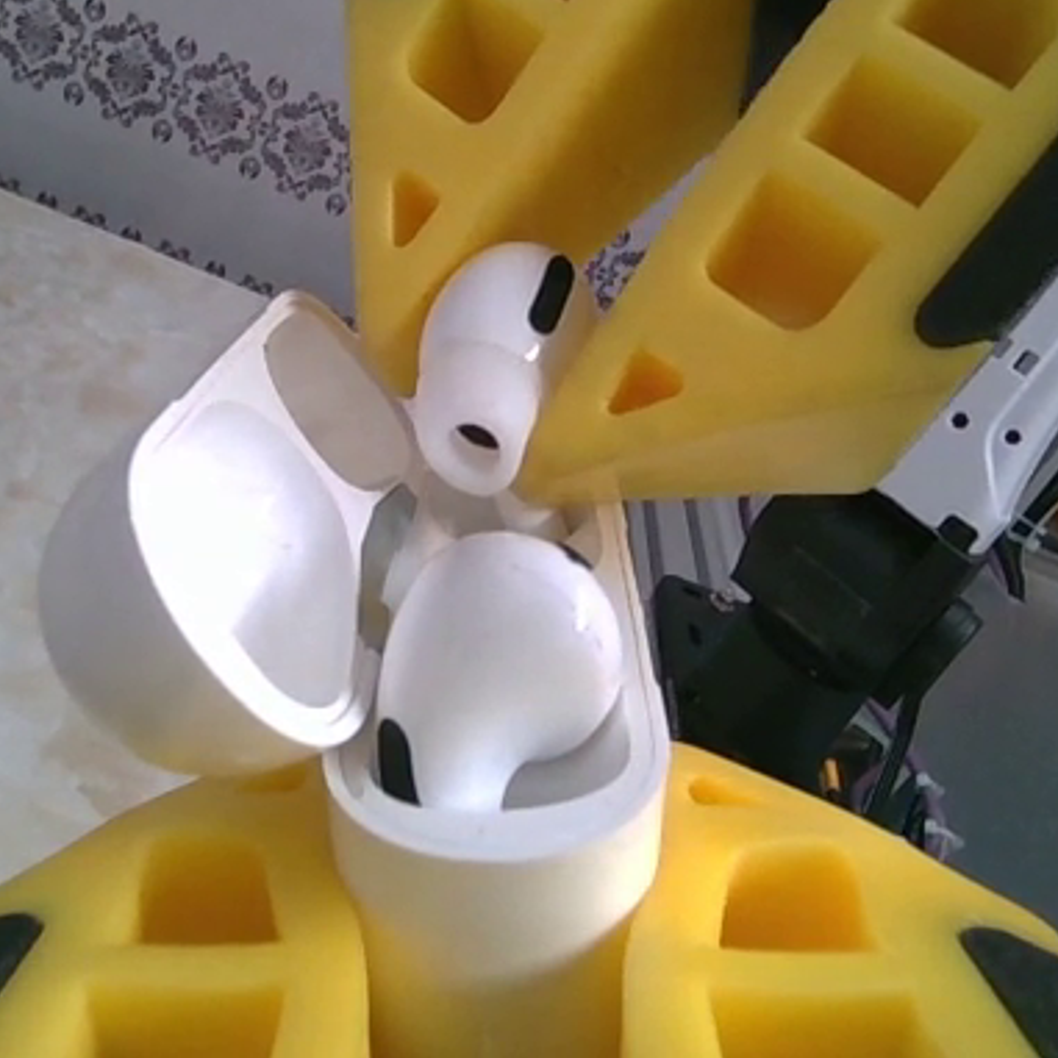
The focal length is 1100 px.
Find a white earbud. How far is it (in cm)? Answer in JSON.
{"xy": [501, 659], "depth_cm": 6.5}
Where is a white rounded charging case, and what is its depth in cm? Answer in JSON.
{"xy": [212, 562], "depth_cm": 6.4}
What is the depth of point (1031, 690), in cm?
64.4
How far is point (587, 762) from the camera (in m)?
0.067
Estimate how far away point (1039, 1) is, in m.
0.080
